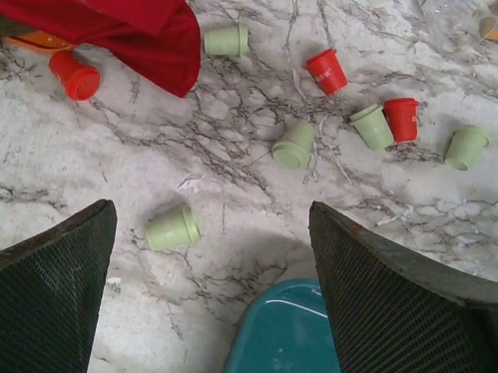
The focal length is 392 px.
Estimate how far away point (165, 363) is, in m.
0.32
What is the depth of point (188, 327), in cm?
33.3
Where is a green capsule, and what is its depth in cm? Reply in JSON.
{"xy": [171, 228], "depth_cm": 32.5}
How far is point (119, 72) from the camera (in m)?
0.39
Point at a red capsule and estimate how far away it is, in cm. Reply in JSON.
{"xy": [76, 78], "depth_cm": 34.7}
